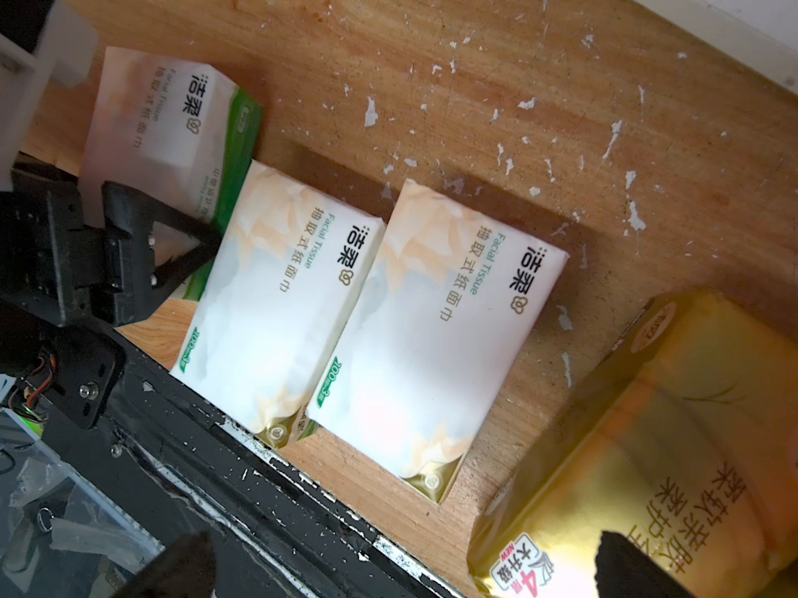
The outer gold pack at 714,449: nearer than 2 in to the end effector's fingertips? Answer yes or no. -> No.
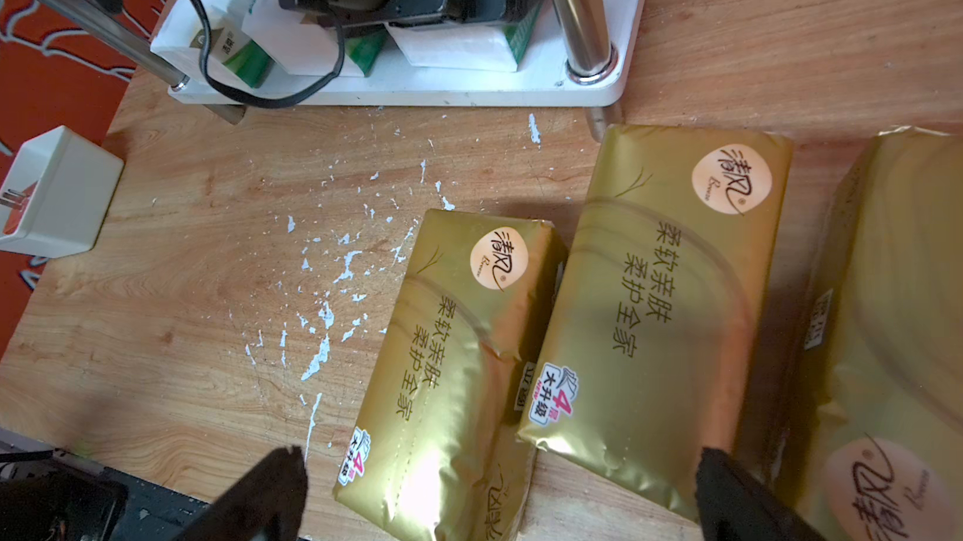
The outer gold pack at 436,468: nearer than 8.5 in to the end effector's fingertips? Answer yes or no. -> Yes.
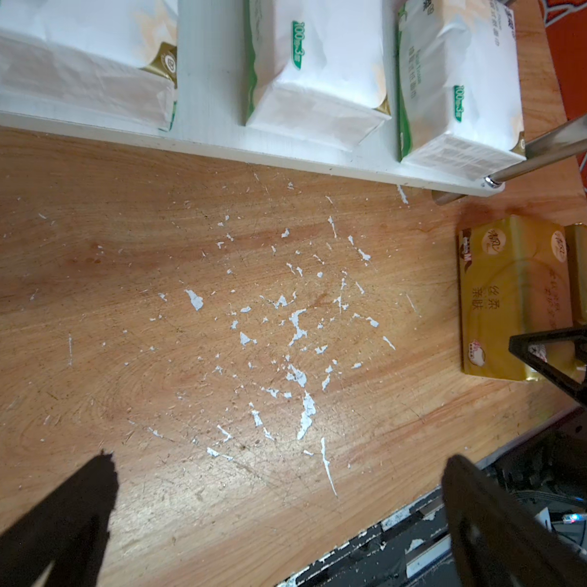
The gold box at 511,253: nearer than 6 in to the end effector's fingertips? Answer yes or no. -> No.
